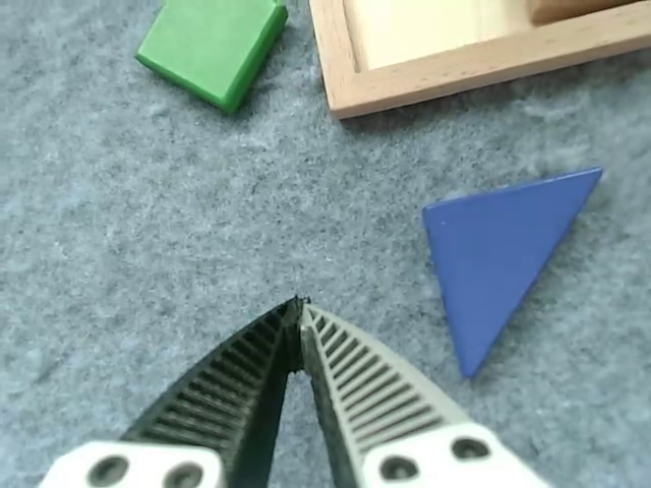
Range to pixel (66,243)? -> 15.0 cm
What's the distance to pixel (495,106) from the camera position? -> 13.1 cm
Camera-to-pixel (178,210) range? -> 14.4 cm
How far back from the lens is pixel (176,105)? -> 14.7 cm
how far away is pixel (176,105) from pixel (66,243) -> 5.7 cm
